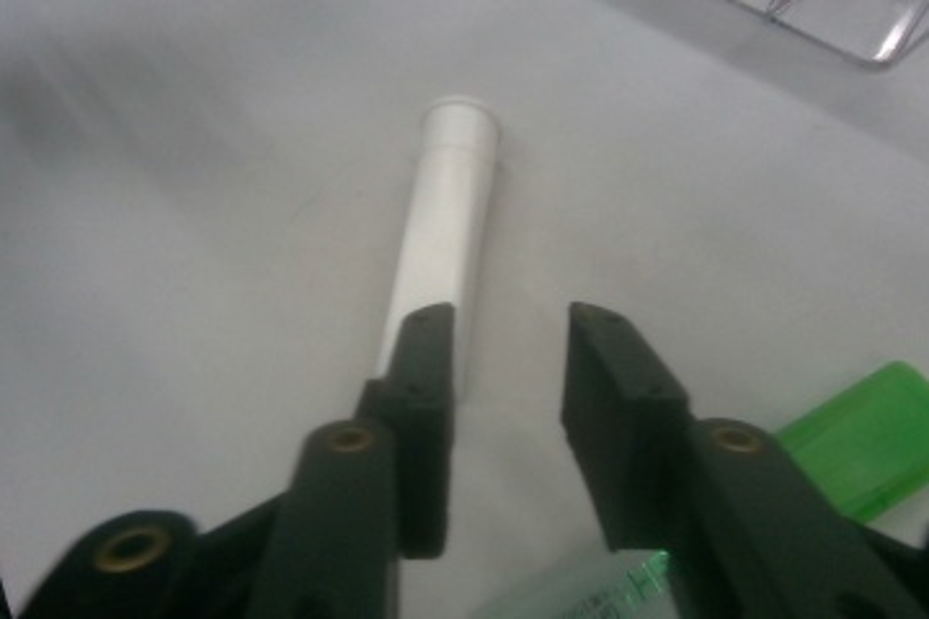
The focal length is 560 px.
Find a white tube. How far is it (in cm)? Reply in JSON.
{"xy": [439, 246], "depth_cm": 14.9}
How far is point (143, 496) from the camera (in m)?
0.153
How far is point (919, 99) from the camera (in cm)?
17.6
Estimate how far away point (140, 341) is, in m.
0.177
